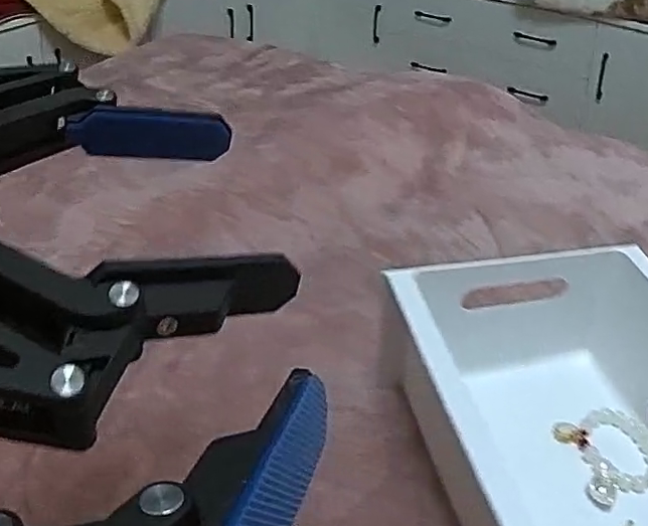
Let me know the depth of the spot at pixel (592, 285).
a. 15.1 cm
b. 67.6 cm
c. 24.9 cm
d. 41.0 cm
d. 41.0 cm
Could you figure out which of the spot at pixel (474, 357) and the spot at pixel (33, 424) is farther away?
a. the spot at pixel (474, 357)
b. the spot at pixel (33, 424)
a. the spot at pixel (474, 357)
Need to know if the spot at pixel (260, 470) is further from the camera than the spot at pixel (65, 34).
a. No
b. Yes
a. No
